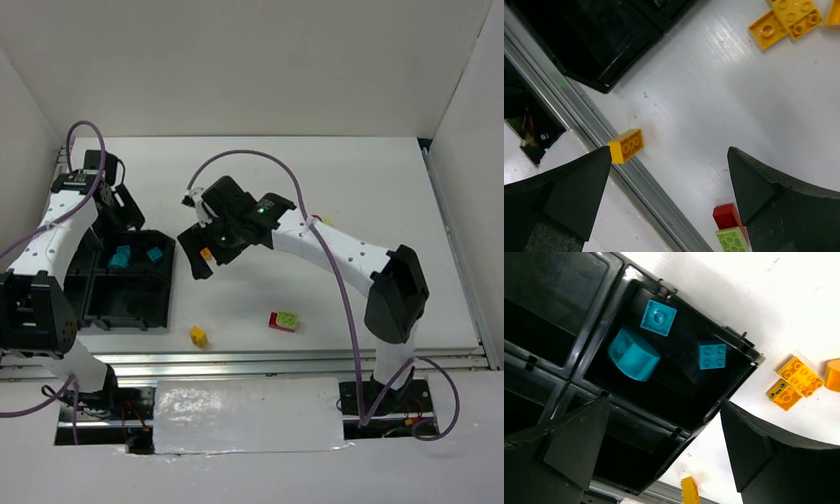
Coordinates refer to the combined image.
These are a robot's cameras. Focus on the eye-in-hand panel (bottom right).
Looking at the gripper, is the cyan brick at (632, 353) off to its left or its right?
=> left
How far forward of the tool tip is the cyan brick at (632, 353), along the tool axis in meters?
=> 0.078 meters
